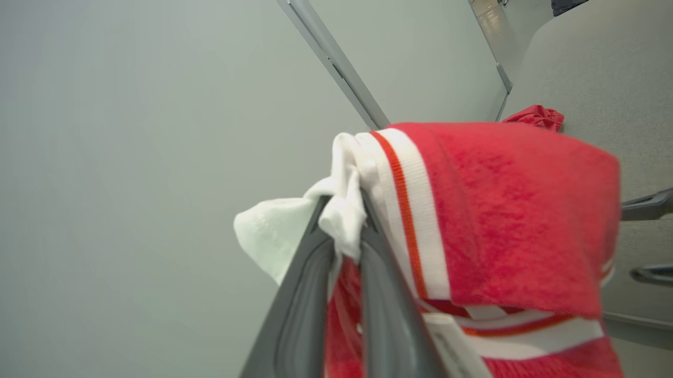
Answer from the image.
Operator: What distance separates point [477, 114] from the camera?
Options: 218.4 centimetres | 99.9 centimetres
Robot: 99.9 centimetres
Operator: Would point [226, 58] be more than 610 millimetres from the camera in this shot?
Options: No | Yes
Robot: No
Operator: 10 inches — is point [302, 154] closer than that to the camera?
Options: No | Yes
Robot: No
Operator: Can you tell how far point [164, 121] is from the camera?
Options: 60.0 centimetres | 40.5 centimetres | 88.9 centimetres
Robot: 40.5 centimetres
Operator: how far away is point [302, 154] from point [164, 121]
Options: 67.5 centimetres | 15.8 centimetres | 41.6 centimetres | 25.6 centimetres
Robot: 25.6 centimetres
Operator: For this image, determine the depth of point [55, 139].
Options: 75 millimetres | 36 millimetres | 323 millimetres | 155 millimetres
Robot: 323 millimetres
